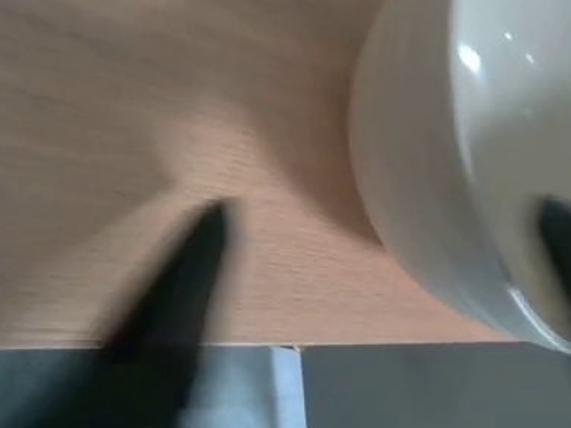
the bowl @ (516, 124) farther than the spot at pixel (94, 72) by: 56 millimeters
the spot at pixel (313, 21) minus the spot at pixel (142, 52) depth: 35 millimeters
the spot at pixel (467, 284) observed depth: 120 millimeters
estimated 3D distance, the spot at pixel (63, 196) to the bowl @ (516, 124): 164 millimeters
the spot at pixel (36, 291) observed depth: 123 millimeters
